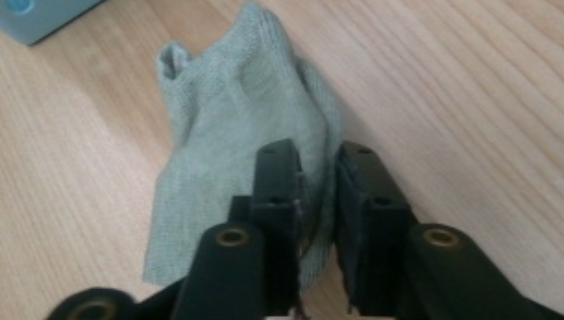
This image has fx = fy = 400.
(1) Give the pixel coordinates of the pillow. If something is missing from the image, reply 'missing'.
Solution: missing
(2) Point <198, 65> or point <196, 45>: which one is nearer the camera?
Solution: point <198, 65>
